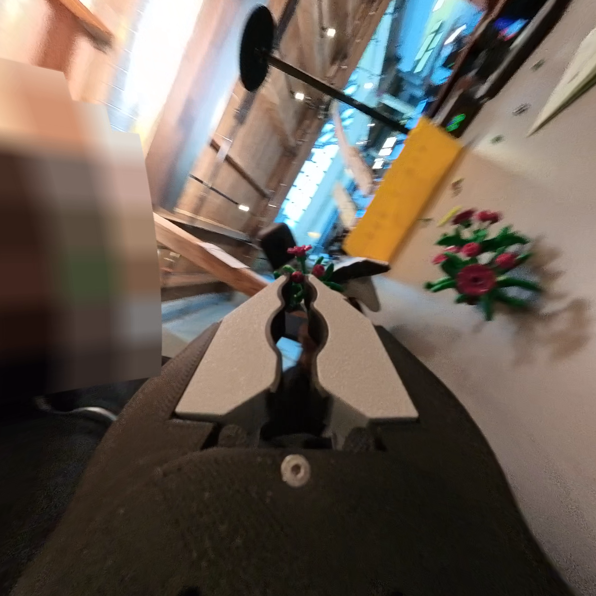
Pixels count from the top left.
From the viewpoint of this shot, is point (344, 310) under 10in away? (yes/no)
yes
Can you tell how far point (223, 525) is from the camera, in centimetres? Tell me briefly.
From the viewpoint of this photo, point (223, 525) is 4.3cm away.
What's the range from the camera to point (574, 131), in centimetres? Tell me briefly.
In camera coordinates, point (574, 131) has a depth of 16.9cm.
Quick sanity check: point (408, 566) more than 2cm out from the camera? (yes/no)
yes
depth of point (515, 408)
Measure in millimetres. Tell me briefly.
From the viewpoint of this photo, point (515, 408) is 100mm away.
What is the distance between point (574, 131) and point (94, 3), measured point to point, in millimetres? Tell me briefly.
distance from point (574, 131) to point (94, 3) is roughly 2956mm
